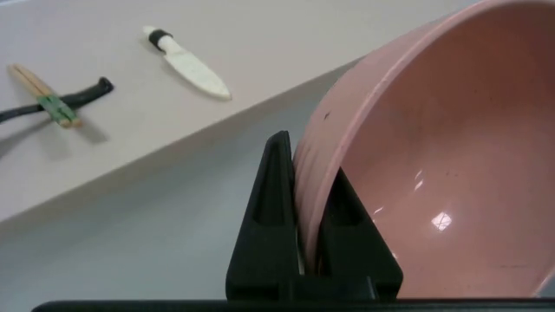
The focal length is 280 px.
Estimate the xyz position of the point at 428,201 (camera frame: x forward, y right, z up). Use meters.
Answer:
(0.156, 0.085, -0.024)

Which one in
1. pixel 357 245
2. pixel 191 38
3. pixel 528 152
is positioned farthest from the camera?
pixel 191 38

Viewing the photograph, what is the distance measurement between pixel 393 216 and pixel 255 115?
168 millimetres

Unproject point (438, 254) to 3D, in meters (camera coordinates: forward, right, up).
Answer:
(0.150, 0.087, -0.051)

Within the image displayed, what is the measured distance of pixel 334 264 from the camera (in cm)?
6.7

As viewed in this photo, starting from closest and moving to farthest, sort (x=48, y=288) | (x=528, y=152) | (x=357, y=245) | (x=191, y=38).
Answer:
1. (x=357, y=245)
2. (x=528, y=152)
3. (x=48, y=288)
4. (x=191, y=38)

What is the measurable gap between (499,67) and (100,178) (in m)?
0.264

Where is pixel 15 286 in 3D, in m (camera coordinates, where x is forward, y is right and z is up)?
(0.248, -0.230, -0.113)

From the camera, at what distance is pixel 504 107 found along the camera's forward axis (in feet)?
0.433

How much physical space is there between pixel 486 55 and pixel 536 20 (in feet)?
0.076

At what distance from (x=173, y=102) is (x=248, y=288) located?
262 mm

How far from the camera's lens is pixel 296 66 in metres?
0.324

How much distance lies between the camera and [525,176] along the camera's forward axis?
0.455ft

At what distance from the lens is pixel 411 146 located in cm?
15.2

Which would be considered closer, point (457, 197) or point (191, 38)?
point (457, 197)

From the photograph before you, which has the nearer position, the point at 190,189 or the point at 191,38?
the point at 190,189

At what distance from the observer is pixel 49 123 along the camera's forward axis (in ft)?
0.922

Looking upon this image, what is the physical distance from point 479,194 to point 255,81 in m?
0.229

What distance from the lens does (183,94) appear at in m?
0.299

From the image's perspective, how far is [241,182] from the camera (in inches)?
13.56

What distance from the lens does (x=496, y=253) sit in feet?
0.468

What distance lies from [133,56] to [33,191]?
0.777ft

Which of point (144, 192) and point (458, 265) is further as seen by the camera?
point (144, 192)
